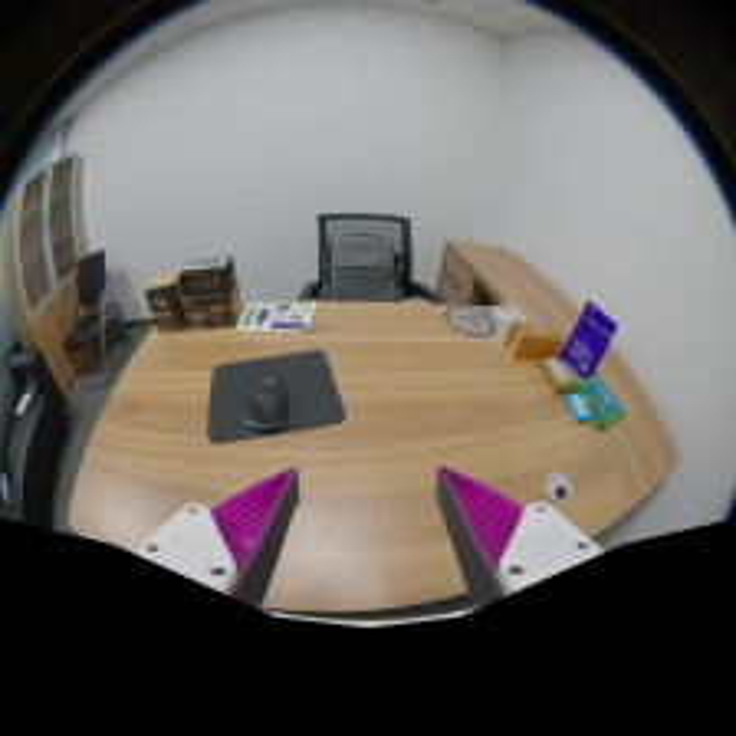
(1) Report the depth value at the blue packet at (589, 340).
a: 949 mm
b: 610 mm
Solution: b
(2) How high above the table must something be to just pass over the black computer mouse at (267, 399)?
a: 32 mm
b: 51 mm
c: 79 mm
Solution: b
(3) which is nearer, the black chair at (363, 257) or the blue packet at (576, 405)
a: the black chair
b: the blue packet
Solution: b
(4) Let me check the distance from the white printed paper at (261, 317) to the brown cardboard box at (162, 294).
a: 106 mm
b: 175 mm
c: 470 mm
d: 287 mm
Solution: d
